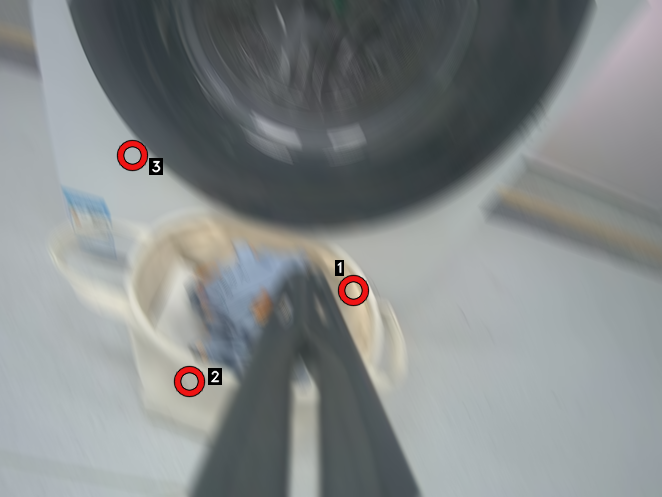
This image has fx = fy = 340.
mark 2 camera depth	352 mm
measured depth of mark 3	446 mm
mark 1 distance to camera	493 mm
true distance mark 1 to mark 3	360 mm
